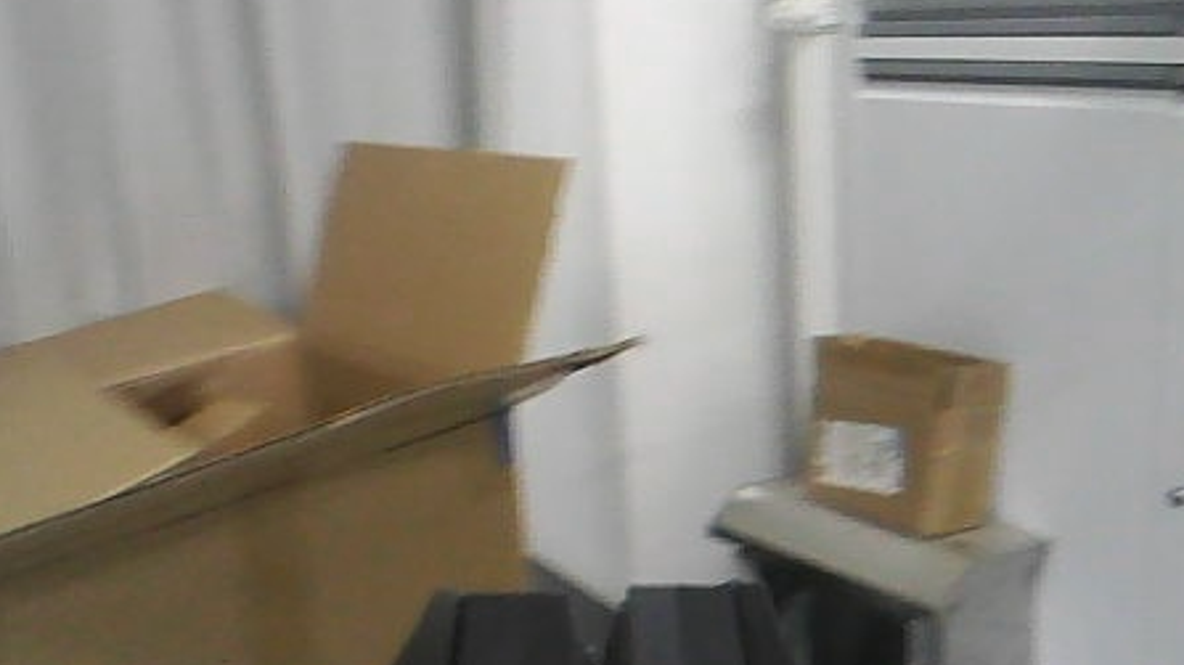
What's the minimum gripper opening that fits around the cardboard box located at (x=904, y=446)? Round it.

0.2 metres

Camera distance of the cardboard box located at (x=904, y=446)? Round it.

1.5 metres

